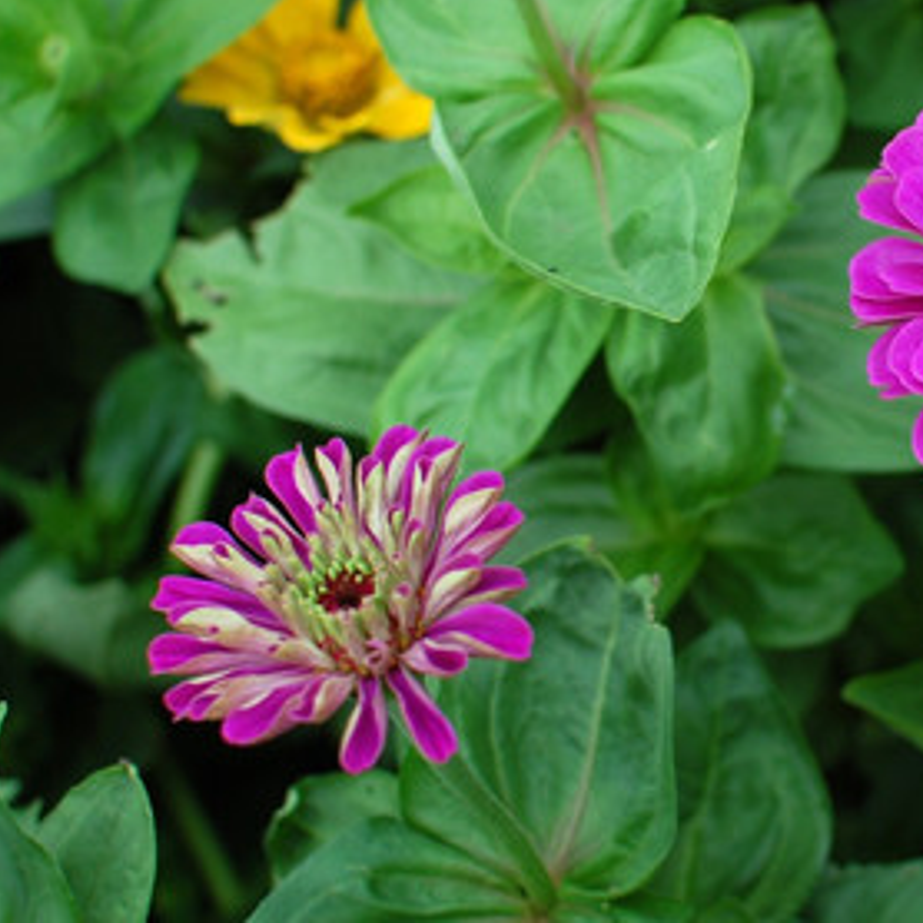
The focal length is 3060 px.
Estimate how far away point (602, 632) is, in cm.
54.3
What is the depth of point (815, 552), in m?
0.62
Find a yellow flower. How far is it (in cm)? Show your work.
Pixel: (310, 74)
Opposite edges: (207, 61), (433, 104)
Size in pixels = √((433 - 207)² + (104 - 61)²) = 230 px
Actual size ≈ 5.0 cm
Depth = focal length · actual size / size in pixels = 3060 · 5.0 / 230 = 66.5 cm
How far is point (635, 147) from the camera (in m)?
0.57
